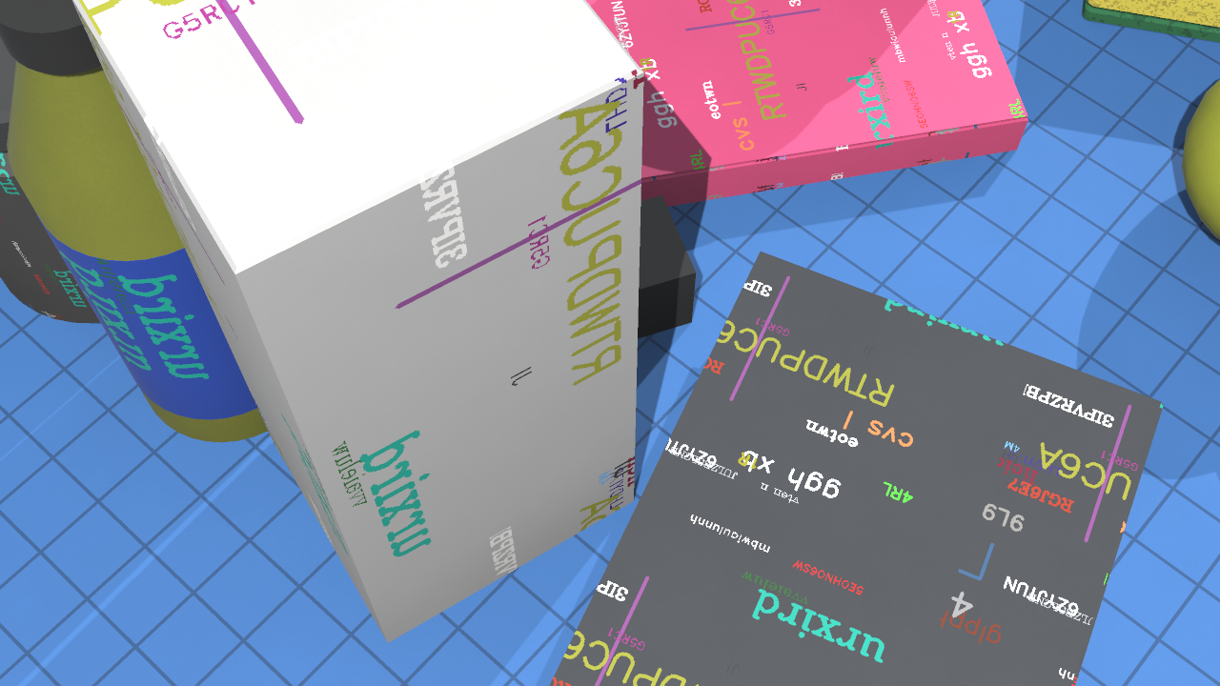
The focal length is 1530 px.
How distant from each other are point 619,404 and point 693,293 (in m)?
0.082

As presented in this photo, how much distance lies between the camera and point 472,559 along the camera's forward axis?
40.1 centimetres

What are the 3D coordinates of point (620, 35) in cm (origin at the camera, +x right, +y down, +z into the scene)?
(0.3, -10.0, 49.7)

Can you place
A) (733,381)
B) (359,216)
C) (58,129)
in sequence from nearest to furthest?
1. (359,216)
2. (58,129)
3. (733,381)

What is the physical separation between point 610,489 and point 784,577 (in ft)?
0.175

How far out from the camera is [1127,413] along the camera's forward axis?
0.422m

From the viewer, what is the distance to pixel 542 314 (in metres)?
0.317

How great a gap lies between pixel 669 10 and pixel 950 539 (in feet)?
0.662

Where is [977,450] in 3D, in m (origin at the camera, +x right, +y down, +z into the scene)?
(0.100, 0.029, 0.417)

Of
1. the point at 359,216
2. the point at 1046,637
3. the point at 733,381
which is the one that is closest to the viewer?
the point at 359,216

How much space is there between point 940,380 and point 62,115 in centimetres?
24.0

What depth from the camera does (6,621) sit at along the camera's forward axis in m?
0.418

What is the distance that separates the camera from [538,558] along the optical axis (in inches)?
16.78

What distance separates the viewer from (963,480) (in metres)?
0.412

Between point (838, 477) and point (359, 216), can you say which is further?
point (838, 477)

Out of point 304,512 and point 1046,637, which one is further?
point 304,512

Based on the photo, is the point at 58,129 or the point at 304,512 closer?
the point at 58,129

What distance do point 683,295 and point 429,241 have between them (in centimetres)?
18.3

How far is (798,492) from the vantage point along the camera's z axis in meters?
0.411

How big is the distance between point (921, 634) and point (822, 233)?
0.459 ft

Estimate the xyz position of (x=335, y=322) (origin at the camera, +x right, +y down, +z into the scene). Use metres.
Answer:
(-0.050, -0.004, 0.276)

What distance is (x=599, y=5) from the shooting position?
0.503 meters

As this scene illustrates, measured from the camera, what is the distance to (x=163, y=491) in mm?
437
